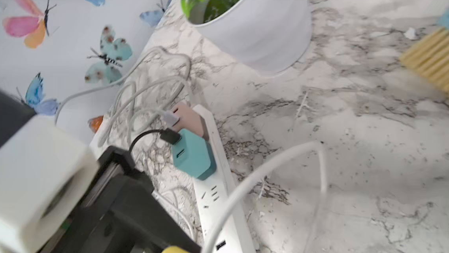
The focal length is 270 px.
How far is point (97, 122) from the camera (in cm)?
72.6
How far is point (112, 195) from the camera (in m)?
0.13
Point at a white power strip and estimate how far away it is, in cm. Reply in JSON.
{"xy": [234, 252], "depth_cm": 24.2}
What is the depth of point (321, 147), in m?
0.25
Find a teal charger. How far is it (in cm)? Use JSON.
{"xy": [192, 151], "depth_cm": 28.1}
